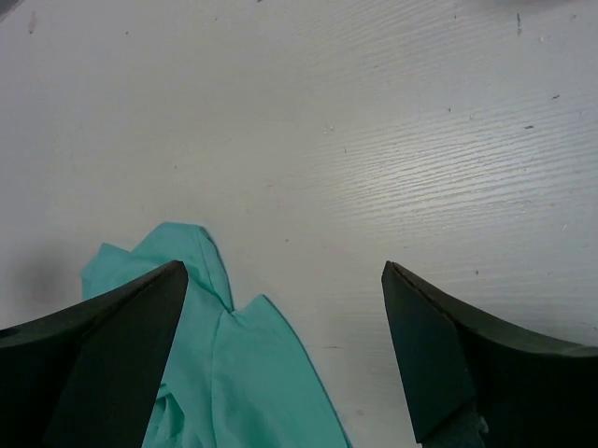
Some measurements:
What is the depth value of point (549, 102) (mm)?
224 mm.
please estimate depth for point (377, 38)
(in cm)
28.5 cm.
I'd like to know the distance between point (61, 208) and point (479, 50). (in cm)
54.6 cm.
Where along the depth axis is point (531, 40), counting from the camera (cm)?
23.1 cm.
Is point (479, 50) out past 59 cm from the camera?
No.
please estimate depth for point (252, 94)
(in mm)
347 mm.
